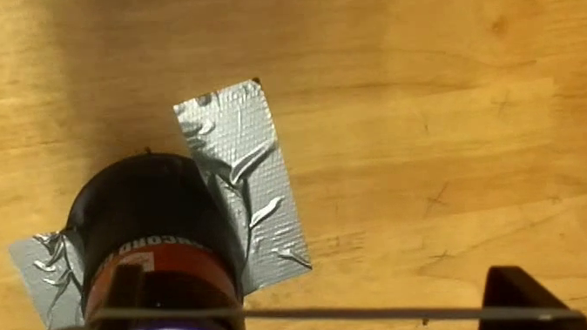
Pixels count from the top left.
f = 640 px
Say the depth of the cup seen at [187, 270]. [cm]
26.7 cm
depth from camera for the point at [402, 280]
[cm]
41.3 cm
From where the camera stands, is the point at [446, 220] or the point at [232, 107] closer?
the point at [232, 107]
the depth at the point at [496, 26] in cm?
36.8 cm
